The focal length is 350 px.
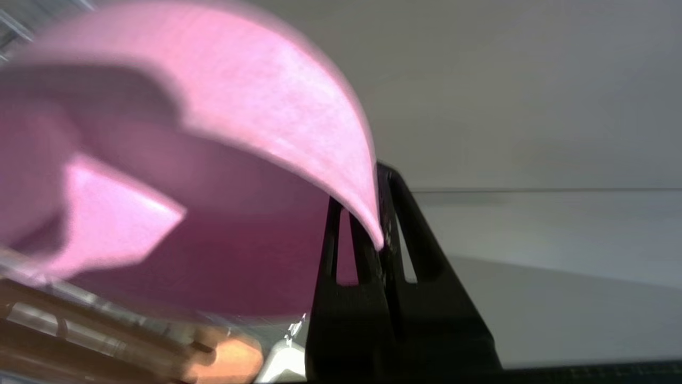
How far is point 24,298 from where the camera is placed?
0.439 feet

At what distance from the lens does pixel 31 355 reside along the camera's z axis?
13.4cm

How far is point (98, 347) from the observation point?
14.7 centimetres

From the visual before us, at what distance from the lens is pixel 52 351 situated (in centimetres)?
13.8

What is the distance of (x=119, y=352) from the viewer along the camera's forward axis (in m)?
0.15

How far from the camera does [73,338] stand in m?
0.14
